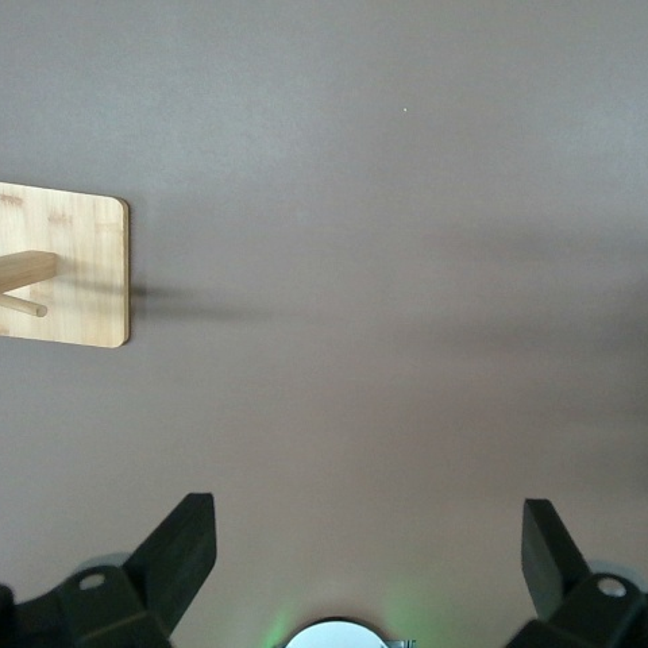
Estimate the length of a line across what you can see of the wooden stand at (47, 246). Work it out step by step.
Real size: about 15.9 cm
Edge pixels: (38, 338), (54, 190)
Size in pixels = sqrt((54 - 38)^2 + (338 - 190)^2) = 149 px
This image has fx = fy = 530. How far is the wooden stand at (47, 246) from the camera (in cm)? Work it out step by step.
Distance from the camera = focal length * real size / size in pixels = 530 * 15.9 / 149 = 56.6 cm
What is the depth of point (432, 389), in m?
0.609
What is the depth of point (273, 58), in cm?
50.6
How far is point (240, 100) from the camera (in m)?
0.514
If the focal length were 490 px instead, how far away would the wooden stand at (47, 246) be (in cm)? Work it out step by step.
Distance from the camera = focal length * real size / size in pixels = 490 * 15.9 / 149 = 52.3 cm
